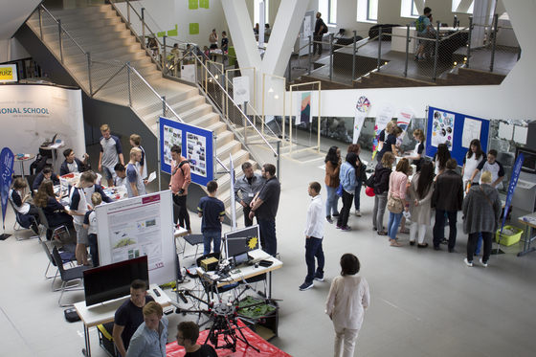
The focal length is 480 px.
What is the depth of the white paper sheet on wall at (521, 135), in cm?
933.6
